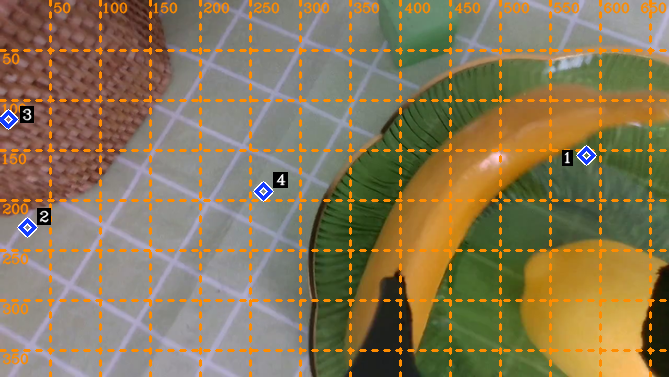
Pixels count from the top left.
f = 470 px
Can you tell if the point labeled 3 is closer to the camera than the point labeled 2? Yes.
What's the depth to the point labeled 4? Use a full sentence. The z-distance from the camera to the point labeled 4 is 28.4 cm.
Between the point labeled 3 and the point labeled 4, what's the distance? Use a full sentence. As the crow flies, the point labeled 3 to the point labeled 4 is 12.8 cm.
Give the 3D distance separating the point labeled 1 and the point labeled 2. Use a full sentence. Going straight from the point labeled 1 to the point labeled 2 covers 32.8 cm.
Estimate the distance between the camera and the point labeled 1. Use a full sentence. By my estimate, the point labeled 1 is 25.7 cm from the camera.
